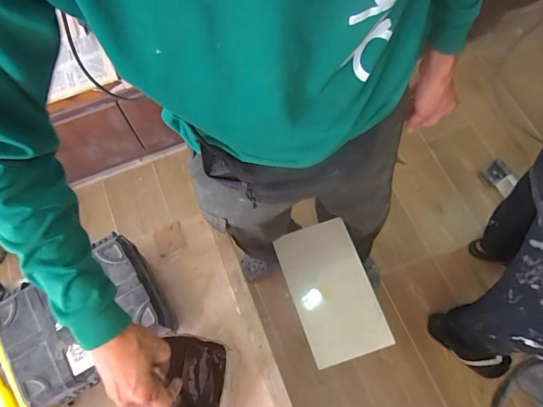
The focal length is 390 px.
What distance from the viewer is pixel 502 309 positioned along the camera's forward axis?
0.867m

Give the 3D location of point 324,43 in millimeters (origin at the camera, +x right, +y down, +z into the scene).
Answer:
(44, -135, 343)

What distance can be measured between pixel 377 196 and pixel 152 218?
2.985ft

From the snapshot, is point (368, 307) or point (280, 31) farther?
point (368, 307)

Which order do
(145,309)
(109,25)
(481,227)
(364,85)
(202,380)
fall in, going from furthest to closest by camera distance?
(481,227) > (202,380) > (145,309) > (364,85) > (109,25)

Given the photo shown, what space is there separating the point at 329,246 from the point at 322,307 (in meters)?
0.160

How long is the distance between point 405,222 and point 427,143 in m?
0.368

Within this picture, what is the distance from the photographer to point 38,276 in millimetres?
390

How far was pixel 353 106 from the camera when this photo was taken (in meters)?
0.451

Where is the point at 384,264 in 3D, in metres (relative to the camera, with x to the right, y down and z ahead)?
(0.390, 0.213, 1.371)

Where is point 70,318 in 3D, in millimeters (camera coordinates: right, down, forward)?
(-214, 123, 403)

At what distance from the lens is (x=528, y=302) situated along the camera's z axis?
0.810 meters

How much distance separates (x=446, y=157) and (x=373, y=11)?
1.356 m

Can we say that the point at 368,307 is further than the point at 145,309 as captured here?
Yes

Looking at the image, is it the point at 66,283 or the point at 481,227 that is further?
the point at 481,227

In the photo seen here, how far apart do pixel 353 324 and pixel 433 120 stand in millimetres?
529

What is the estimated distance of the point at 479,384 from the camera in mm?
1235

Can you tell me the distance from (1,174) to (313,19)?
0.987ft

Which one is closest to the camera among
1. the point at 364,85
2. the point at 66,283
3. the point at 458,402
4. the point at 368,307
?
the point at 66,283

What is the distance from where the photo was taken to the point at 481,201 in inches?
56.25

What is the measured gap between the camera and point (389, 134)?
663 millimetres

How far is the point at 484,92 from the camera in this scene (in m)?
1.667

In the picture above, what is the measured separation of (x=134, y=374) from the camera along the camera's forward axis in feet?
1.349
